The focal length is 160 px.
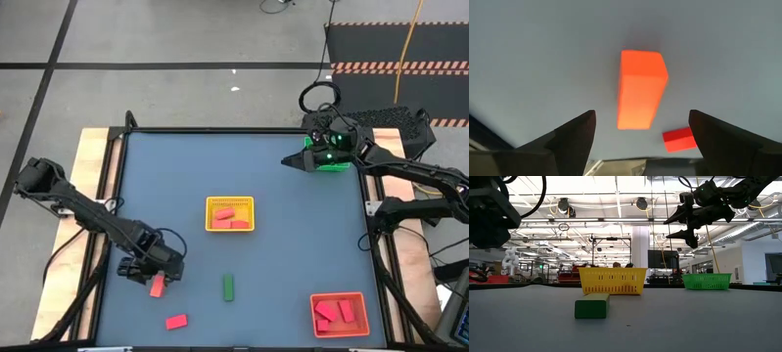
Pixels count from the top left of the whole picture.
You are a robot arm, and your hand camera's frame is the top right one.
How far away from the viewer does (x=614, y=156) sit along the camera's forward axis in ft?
0.816

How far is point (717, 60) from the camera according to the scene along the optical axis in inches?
5.03

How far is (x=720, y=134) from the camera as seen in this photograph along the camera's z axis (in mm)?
73

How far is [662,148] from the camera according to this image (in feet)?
0.782

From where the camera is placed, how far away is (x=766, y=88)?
155mm

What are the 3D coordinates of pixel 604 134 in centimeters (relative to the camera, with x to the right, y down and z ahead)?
(-2.8, 5.6, 20.0)

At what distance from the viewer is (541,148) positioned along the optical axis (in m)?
0.058

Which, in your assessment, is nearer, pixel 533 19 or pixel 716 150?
pixel 716 150

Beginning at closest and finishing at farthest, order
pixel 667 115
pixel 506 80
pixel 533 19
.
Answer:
pixel 533 19
pixel 506 80
pixel 667 115

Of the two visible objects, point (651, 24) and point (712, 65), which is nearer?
point (651, 24)

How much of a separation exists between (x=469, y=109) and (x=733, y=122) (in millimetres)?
290

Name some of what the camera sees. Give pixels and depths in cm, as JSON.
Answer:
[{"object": "bar", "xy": [640, 90], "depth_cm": 10.5}]

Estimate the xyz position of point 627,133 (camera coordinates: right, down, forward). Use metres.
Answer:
(0.001, 0.056, 0.202)

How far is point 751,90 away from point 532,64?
0.202 m

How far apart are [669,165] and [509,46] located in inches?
10.41

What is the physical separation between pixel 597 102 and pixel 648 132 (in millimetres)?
85

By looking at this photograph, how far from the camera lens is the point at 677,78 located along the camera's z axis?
140 mm

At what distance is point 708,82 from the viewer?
0.145 metres
